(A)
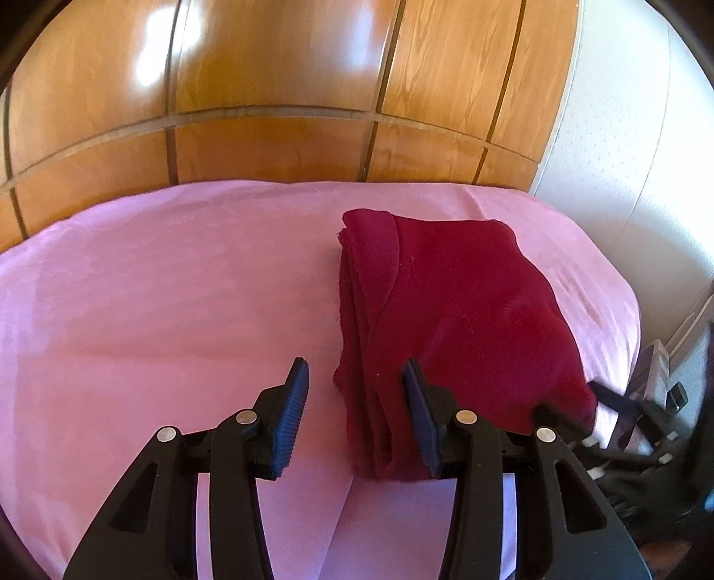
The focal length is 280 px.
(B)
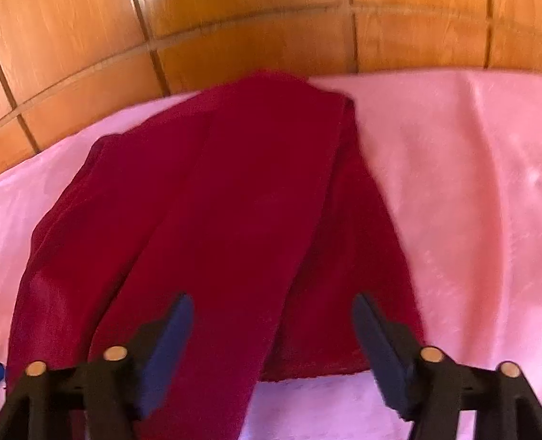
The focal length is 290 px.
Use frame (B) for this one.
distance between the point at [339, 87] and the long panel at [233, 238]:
372 mm
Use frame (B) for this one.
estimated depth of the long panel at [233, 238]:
203 mm
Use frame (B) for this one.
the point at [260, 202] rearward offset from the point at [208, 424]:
107 mm
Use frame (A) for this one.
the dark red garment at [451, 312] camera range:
163 mm
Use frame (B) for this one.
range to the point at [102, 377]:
59 mm
